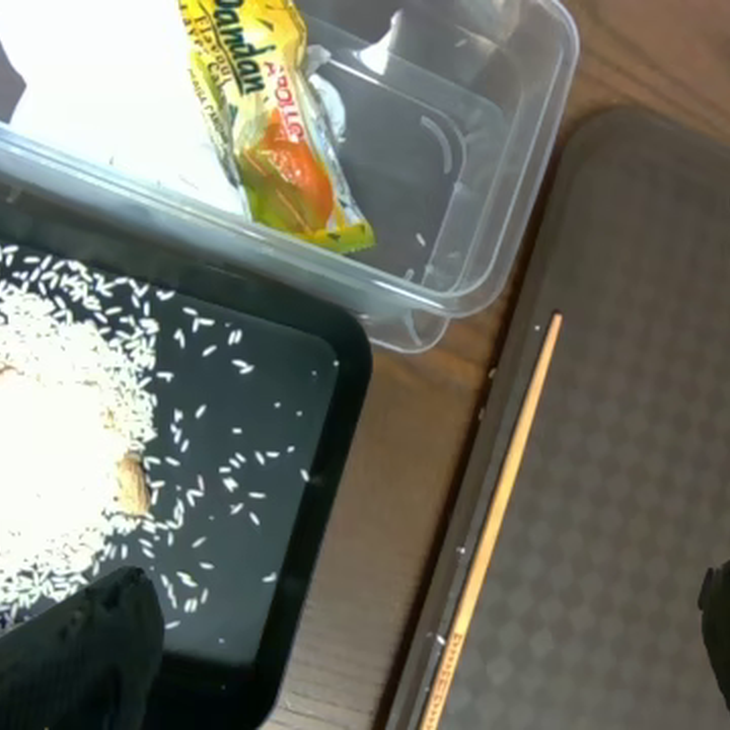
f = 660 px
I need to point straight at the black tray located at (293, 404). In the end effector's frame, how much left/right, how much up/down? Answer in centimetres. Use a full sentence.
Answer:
To center the black tray located at (293, 404) on the tool axis, the gripper moves 6.3 centimetres left and 8.2 centimetres down.
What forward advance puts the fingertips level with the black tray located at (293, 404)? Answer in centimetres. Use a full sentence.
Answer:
The approach-axis offset between the TCP and the black tray located at (293, 404) is 20.2 centimetres.
